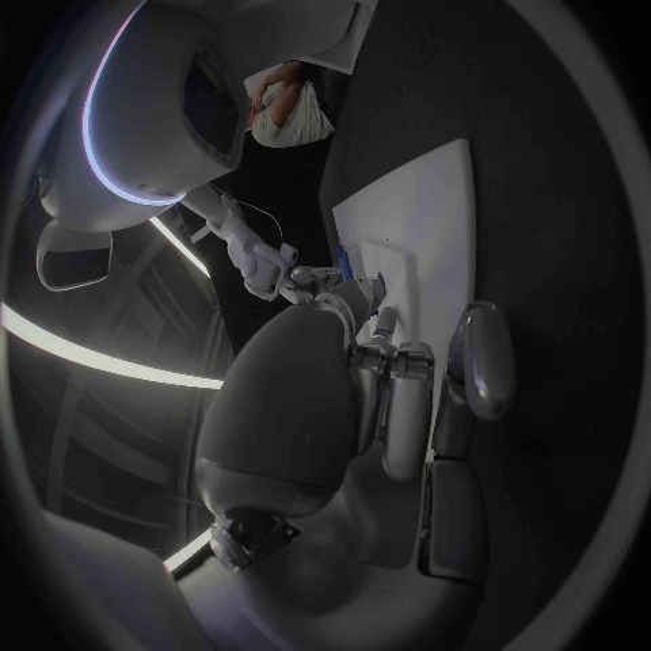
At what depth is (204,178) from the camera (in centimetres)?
19.6

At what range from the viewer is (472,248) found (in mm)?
57

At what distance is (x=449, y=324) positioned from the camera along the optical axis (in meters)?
0.08

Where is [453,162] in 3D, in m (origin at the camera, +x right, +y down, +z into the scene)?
(0.047, -0.049, 0.049)

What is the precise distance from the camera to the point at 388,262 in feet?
0.45

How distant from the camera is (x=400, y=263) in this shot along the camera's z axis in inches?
4.66

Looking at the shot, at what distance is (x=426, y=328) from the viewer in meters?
0.11

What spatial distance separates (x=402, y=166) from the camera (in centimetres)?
8.5

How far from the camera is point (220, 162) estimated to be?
181 millimetres

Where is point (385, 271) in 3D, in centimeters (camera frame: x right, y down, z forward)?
(4.8, -3.7, 14.8)

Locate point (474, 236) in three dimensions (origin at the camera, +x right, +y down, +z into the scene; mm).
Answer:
(57, -28, 55)

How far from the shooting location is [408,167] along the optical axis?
0.08 m
